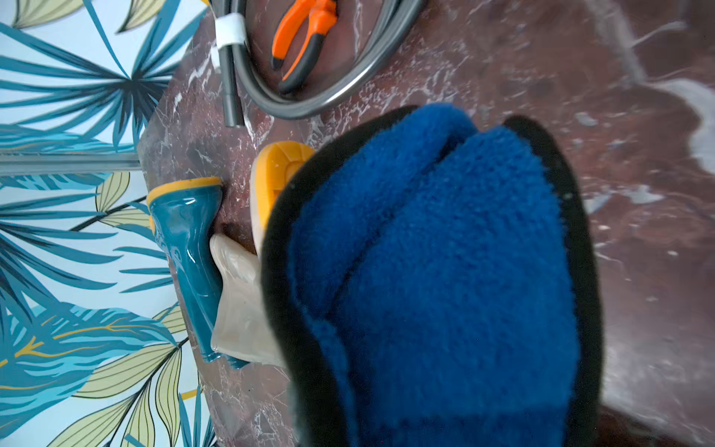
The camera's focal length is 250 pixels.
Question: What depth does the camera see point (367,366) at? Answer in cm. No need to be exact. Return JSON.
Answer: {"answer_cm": 7}

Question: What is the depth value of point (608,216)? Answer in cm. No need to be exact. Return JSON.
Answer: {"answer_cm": 14}

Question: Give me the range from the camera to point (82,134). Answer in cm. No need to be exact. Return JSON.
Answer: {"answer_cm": 51}

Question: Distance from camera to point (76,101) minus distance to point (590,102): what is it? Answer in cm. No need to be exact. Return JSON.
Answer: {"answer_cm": 29}

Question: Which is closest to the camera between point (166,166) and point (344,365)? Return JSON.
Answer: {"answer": "point (344,365)"}

